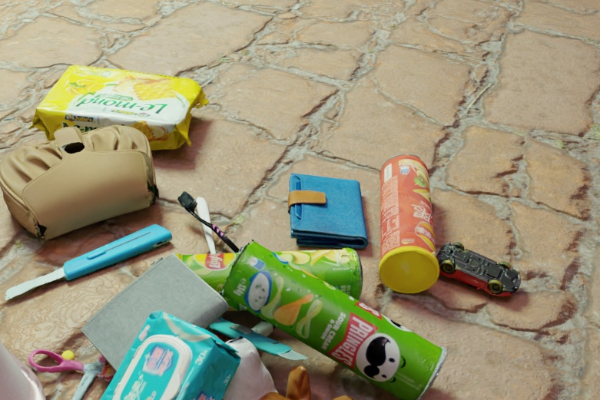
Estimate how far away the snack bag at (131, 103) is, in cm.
109.7
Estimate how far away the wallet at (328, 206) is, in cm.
95.9
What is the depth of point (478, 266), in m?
0.863
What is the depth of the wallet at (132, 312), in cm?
74.1
